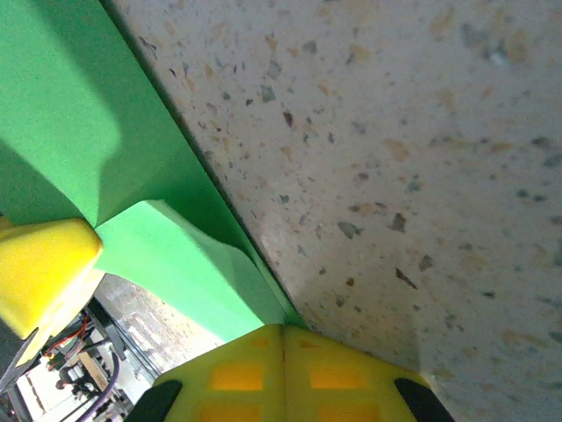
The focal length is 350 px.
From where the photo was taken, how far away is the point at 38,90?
92 millimetres

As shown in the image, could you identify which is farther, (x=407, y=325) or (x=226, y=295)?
(x=226, y=295)

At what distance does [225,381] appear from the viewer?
65 mm

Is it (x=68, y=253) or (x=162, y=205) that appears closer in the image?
(x=162, y=205)

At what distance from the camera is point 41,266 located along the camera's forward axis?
0.12 m

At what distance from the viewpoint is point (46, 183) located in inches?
4.49

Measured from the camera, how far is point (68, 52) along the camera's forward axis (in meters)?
0.08

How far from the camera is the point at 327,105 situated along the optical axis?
5.0 cm

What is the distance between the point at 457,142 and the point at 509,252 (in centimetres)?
1.5

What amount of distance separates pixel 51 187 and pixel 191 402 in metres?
0.09

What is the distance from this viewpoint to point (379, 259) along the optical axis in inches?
2.25

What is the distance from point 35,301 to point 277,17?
11.9 centimetres

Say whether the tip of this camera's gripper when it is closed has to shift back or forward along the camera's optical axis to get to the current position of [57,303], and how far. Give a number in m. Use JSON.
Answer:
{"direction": "forward", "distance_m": 0.026}

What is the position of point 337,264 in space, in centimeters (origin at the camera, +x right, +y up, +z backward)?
(1.0, -0.9, -6.5)

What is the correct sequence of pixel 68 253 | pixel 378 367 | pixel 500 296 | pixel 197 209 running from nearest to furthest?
pixel 500 296, pixel 378 367, pixel 197 209, pixel 68 253

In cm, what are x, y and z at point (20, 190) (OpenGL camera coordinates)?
(-9.1, 0.8, -11.8)

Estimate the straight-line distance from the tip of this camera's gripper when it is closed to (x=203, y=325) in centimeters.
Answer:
3.6

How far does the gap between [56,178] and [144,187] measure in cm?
3.9

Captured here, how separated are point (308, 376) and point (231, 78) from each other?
0.06 meters

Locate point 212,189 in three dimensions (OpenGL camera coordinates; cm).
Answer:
(-1.7, 0.6, -8.2)

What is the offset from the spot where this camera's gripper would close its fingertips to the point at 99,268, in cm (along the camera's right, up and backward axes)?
(-7.6, 1.3, -4.6)

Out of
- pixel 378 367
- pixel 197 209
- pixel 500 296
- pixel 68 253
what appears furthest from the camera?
pixel 68 253

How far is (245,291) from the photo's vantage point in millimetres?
88

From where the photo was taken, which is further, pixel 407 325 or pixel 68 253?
pixel 68 253

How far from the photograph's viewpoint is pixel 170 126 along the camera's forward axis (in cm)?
8.1

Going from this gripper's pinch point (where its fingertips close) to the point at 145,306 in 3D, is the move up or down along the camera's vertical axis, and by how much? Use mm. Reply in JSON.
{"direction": "down", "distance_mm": 22}
